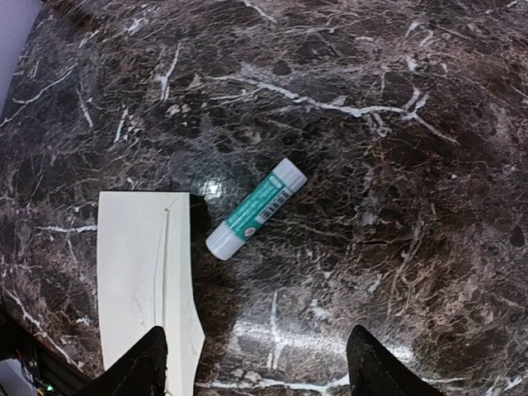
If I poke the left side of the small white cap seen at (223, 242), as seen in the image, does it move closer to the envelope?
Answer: no
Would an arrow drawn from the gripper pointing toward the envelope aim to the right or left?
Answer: left
